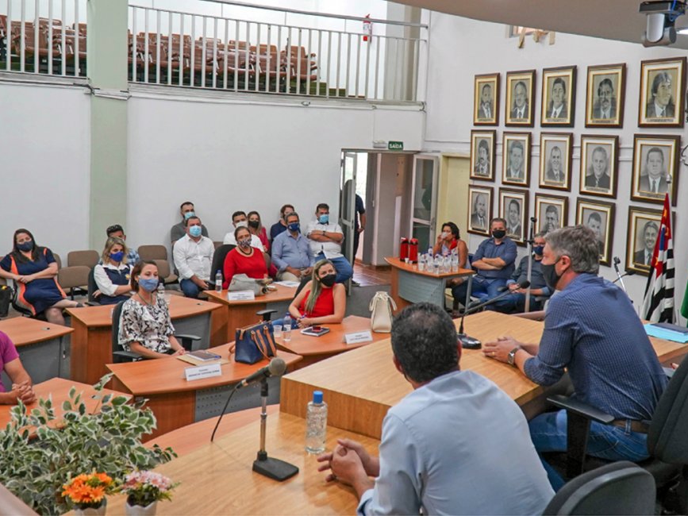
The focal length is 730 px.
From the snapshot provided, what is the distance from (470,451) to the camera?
6.36ft

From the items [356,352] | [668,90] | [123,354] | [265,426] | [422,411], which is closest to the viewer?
[422,411]

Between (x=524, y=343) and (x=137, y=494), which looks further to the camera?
(x=524, y=343)

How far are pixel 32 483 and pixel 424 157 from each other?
32.5 ft

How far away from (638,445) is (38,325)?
14.4ft

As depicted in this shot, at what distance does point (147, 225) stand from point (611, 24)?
262 inches

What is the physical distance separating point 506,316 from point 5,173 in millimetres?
6875

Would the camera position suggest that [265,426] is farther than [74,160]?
No

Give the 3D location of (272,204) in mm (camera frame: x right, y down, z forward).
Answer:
(-1062, -797, 10882)

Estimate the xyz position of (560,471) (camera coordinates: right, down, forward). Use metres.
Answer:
(0.92, 0.91, 3.12)

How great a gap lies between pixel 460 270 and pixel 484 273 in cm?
39

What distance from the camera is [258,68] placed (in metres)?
10.4

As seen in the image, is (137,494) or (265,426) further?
(265,426)

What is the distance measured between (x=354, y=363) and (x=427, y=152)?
8.80 meters

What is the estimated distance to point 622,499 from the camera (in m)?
1.74

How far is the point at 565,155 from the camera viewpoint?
897 cm

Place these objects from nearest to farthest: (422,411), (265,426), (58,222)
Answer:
(422,411), (265,426), (58,222)

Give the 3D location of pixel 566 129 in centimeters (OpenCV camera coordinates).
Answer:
(273, -159, 899)

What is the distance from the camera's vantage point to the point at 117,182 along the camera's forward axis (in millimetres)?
9498

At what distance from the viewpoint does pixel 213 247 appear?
959 centimetres

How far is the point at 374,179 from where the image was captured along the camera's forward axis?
1301 cm

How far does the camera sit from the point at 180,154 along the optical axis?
10108 millimetres

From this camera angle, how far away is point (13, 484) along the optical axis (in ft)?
7.00
